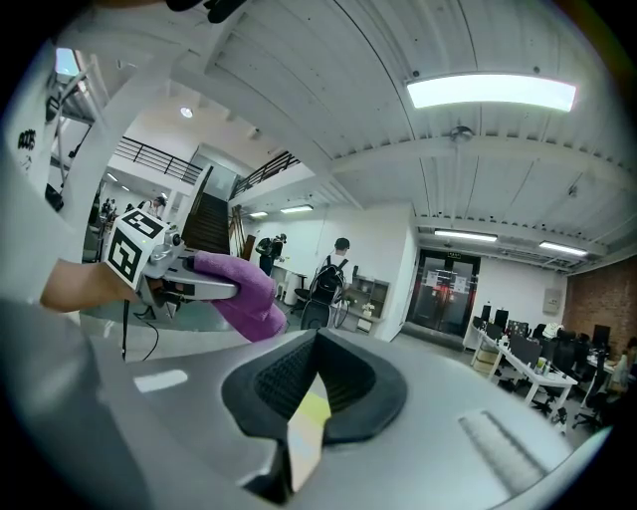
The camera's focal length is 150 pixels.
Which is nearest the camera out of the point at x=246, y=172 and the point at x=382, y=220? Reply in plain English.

The point at x=382, y=220 is the nearer one.

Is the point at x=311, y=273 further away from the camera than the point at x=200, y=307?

yes

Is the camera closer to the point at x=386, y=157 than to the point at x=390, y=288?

yes

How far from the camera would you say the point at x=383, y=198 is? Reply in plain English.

Close to 2.62 metres.

